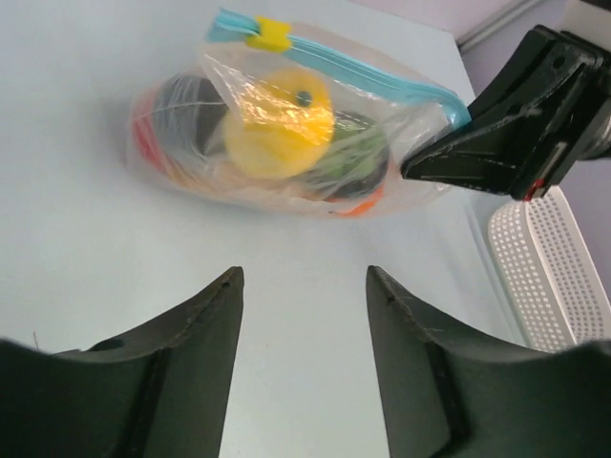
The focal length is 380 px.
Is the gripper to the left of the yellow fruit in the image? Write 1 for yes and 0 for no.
0
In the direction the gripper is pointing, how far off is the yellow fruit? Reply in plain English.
Around 10.8 cm to go.
